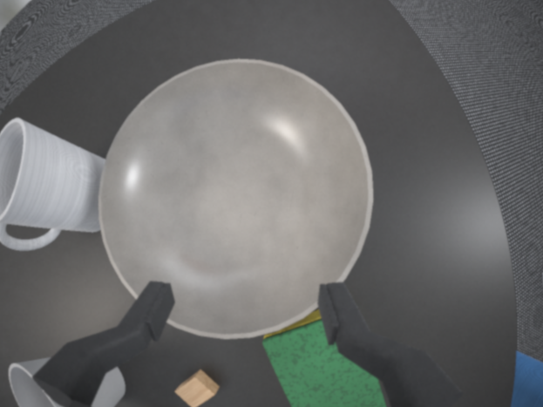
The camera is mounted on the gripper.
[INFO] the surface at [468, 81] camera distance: 90.3 cm
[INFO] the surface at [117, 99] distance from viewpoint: 22.6 cm
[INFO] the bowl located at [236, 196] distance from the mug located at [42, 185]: 14.5 cm
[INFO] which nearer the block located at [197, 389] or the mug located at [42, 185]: The mug
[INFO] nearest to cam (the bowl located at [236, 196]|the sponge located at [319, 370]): The sponge
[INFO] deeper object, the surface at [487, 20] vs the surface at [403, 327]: The surface at [487, 20]
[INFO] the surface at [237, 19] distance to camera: 22.7 cm
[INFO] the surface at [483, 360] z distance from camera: 15.4 cm
